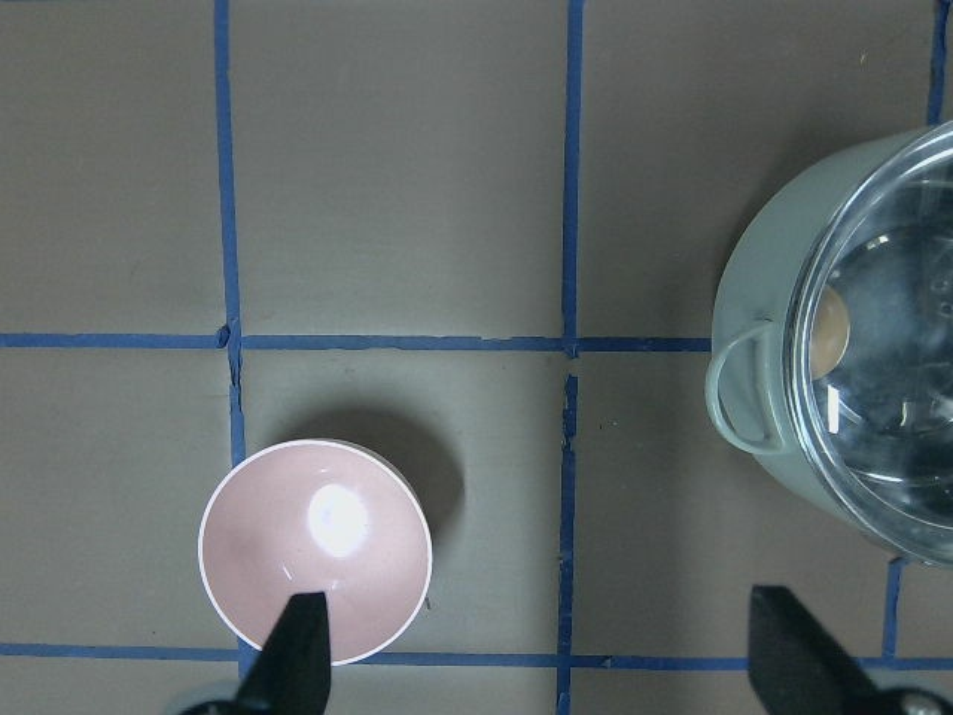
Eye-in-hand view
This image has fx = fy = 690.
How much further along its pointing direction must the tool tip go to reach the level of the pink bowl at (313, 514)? 329 mm.
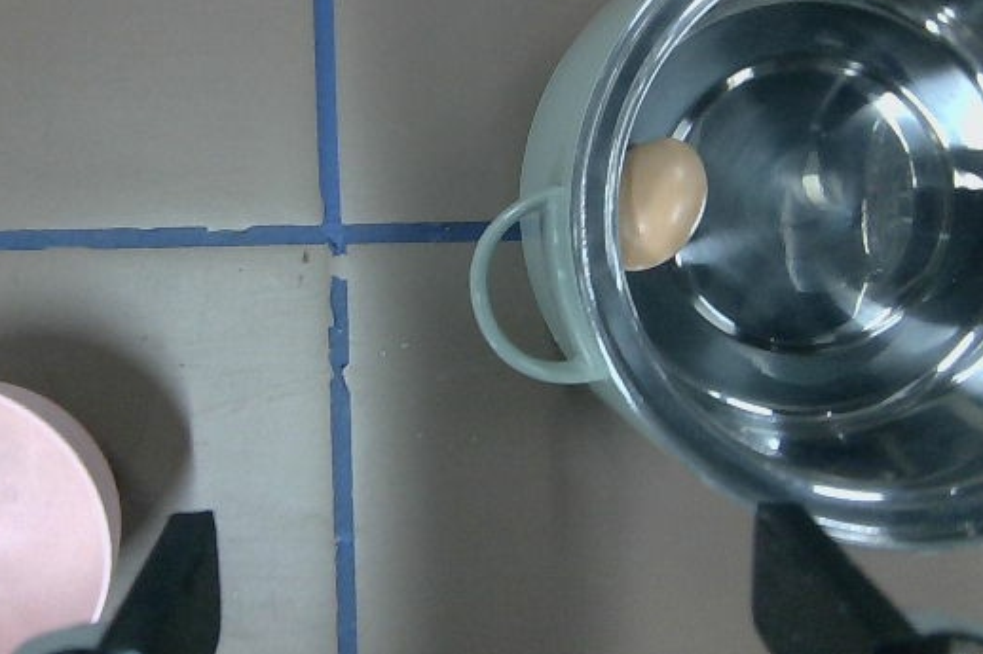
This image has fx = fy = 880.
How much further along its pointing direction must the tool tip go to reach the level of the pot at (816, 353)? 235 mm.
